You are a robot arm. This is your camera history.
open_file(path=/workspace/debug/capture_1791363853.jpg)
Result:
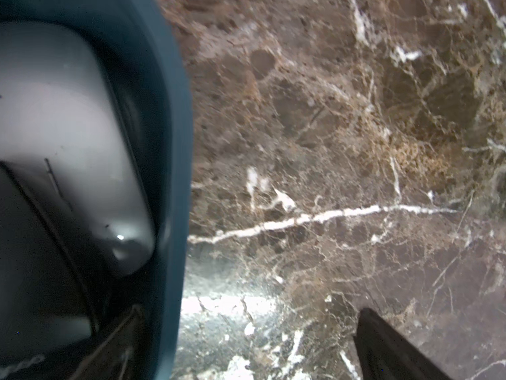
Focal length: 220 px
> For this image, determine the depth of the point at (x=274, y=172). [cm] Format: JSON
{"estimate_cm": 15.0}
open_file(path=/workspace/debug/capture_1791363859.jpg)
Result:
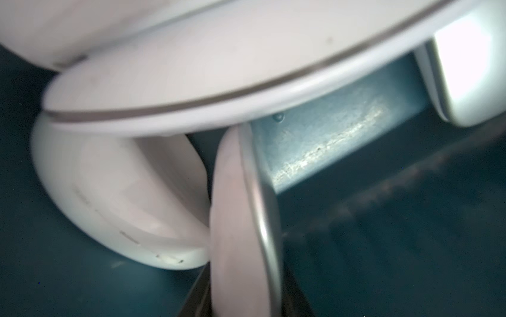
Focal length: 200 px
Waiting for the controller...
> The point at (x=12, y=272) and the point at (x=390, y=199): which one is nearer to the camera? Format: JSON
{"estimate": "point at (x=12, y=272)"}
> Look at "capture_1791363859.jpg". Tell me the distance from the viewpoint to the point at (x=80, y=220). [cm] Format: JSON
{"estimate_cm": 8.6}
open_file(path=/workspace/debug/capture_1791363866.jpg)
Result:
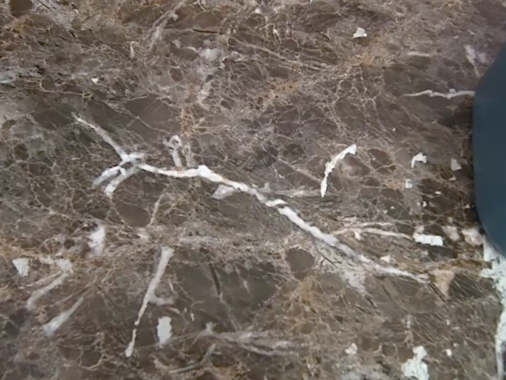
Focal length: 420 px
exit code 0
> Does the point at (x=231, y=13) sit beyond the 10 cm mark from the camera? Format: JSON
{"estimate": true}
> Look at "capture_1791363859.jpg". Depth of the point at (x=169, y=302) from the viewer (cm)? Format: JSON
{"estimate_cm": 12.5}
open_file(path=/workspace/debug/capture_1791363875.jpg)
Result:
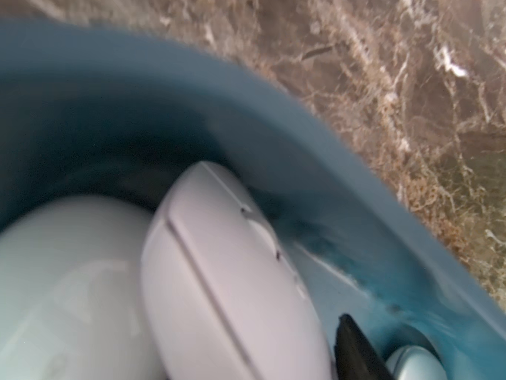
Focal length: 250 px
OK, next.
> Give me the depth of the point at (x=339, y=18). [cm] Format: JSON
{"estimate_cm": 10.6}
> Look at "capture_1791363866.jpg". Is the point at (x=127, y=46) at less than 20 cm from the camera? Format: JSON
{"estimate": false}
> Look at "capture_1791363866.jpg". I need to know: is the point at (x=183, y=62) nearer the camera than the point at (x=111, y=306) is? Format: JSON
{"estimate": false}
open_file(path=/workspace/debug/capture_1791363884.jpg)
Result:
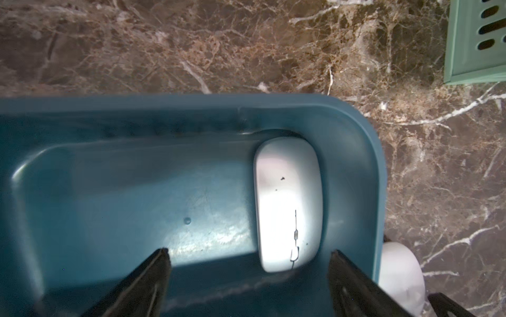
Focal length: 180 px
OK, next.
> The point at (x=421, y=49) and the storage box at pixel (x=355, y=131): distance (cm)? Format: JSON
{"estimate_cm": 15.4}
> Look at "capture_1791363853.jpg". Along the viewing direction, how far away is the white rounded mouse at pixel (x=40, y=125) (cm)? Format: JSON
{"estimate_cm": 9.0}
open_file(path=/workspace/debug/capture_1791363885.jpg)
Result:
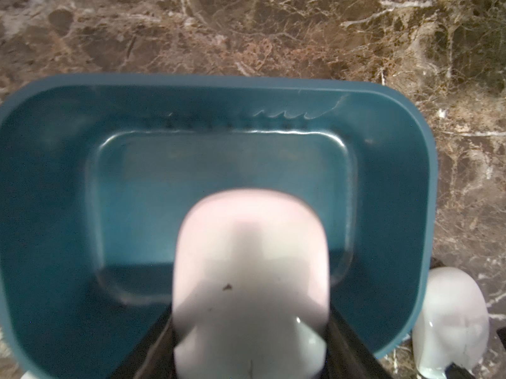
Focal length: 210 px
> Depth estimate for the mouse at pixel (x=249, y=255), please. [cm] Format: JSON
{"estimate_cm": 7.0}
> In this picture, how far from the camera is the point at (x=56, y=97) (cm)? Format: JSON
{"estimate_cm": 10.8}
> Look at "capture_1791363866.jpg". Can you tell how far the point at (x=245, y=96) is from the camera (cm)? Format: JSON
{"estimate_cm": 27.8}
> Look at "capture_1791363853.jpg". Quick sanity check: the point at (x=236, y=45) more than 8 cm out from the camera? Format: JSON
{"estimate": true}
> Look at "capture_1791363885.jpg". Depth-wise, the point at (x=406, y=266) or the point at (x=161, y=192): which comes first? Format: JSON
{"estimate": "point at (x=406, y=266)"}
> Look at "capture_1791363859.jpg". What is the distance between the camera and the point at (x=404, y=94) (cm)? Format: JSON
{"estimate_cm": 9.5}
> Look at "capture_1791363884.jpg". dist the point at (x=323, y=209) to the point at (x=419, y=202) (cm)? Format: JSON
{"estimate_cm": 14.3}
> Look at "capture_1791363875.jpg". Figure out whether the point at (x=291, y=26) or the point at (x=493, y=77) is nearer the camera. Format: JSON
{"estimate": "point at (x=291, y=26)"}
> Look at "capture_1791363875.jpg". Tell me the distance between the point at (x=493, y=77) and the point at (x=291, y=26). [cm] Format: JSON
{"estimate_cm": 14.2}
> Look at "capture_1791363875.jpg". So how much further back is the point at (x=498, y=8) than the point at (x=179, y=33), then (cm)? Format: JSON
{"estimate_cm": 4.4}
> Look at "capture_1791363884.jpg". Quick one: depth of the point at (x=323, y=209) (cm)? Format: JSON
{"estimate_cm": 14.5}
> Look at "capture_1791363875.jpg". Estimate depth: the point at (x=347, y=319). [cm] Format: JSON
{"estimate_cm": 8.6}
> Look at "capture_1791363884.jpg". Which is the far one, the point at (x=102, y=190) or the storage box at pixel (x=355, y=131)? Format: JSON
{"estimate": "point at (x=102, y=190)"}
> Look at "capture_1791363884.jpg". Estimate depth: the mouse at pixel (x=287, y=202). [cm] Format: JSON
{"estimate_cm": 13.6}
